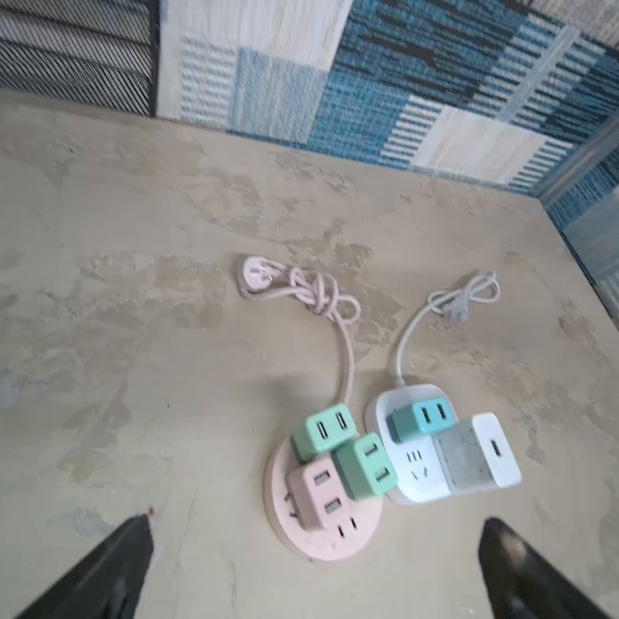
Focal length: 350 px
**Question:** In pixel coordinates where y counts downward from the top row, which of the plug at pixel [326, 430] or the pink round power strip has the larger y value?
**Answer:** the pink round power strip

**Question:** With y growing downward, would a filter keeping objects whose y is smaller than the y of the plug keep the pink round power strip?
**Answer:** no

